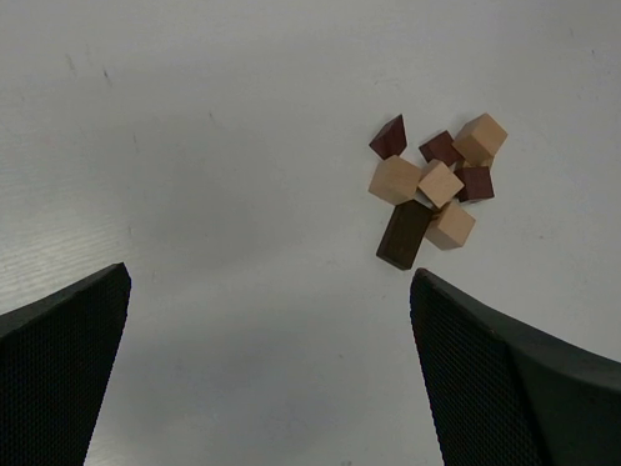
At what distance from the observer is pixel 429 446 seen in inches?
16.67

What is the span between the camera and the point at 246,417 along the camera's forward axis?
1.217ft

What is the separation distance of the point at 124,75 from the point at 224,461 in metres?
0.30

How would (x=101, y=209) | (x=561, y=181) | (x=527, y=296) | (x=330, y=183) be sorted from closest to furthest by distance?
(x=101, y=209) → (x=330, y=183) → (x=527, y=296) → (x=561, y=181)

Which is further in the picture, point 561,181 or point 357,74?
point 561,181

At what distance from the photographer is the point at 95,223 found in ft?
1.15

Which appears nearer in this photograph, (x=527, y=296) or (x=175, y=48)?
(x=175, y=48)

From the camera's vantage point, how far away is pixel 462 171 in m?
0.44

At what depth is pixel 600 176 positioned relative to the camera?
54.6 centimetres

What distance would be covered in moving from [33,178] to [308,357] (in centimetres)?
24.7

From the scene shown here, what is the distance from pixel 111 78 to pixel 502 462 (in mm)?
373

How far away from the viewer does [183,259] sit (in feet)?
1.21

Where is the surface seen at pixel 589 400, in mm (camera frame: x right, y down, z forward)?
(35, 21, 64)

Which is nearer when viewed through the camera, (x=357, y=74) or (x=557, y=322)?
(x=357, y=74)

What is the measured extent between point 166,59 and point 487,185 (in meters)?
0.30

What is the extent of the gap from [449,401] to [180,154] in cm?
31.3

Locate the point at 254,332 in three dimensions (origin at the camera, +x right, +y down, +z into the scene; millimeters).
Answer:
(-44, 77, 382)

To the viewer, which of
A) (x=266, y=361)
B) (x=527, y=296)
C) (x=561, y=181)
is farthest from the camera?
(x=561, y=181)

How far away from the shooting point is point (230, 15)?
41.1 cm

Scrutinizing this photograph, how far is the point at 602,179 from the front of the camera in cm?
54.7

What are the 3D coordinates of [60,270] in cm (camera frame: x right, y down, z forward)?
(-17.7, 2.7, 33.7)

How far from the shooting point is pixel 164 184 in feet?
1.22

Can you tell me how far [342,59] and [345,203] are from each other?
0.14 metres
